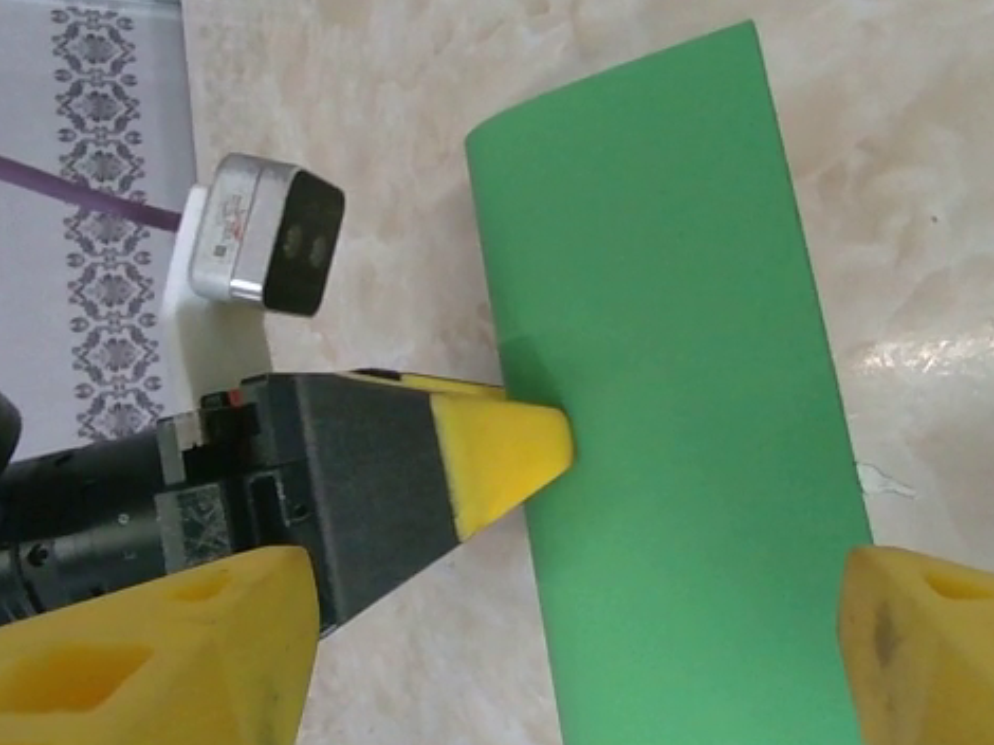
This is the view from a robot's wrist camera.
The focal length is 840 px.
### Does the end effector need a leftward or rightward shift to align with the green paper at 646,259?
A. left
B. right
B

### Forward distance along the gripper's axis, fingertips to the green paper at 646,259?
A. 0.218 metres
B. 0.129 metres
B

